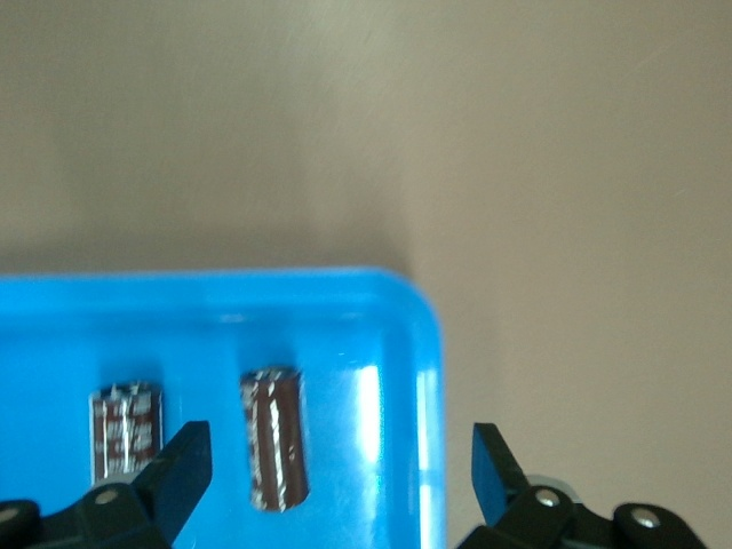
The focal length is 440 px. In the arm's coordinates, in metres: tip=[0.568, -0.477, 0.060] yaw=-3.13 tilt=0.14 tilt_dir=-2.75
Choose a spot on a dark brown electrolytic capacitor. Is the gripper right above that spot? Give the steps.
Dark brown electrolytic capacitor: at (126, 411)
Spot straight below the gripper: (333, 394)
Error right in the image ≈ -0.092 m
Error up in the image ≈ 0.006 m, ignoring height (the point only appears below the landing spot because of the viewpoint)
Image right, in the arm's axes = (cos(yaw), sin(yaw)) = (cos(-3.13), sin(-3.13)) = (-1.000, -0.012)
Image up, in the arm's axes = (-sin(yaw), cos(yaw)) = (0.012, -1.000)
Move = error right × image right + error up × image up = -0.092 × (-1.000, -0.012) + 0.006 × (0.012, -1.000) = (0.092, -0.005) m
Target = tip + move = (0.568, -0.477) + (0.092, -0.005) = (0.660, -0.482) m
Distance to move = √(0.092² + (-0.005)²) = 0.092 m
Lined up (within 0.02 m)? 0.092 ≥ 0.02, so no
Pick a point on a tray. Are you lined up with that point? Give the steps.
Tray: at (359, 334)
Spot straight below the gripper: (333, 394)
Error right in the image ≈ 0.014 m
Error up in the image ≈ 0.032 m
Image right, in the arm's axes = (cos(yaw), sin(yaw)) = (cos(-3.13), sin(-3.13)) = (-1.000, -0.012)
Image up, in the arm's axes = (-sin(yaw), cos(yaw)) = (0.012, -1.000)
Move = error right × image right + error up × image up = 0.014 × (-1.000, -0.012) + 0.032 × (0.012, -1.000) = (-0.014, -0.032) m
Target = tip + move = (0.568, -0.477) + (-0.014, -0.032) = (0.554, -0.509) m
Distance to move = √((-0.014)² + (-0.032)²) = 0.035 m
Lined up (within 0.02 m)? 0.035 ≥ 0.02, so no
